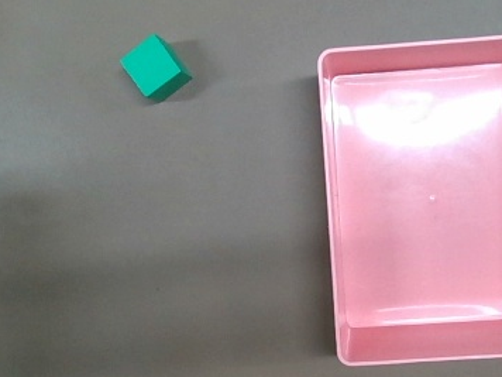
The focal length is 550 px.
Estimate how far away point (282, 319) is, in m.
0.676
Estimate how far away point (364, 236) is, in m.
0.654
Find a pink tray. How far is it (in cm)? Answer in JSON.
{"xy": [447, 132], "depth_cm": 62.7}
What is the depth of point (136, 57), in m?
0.579
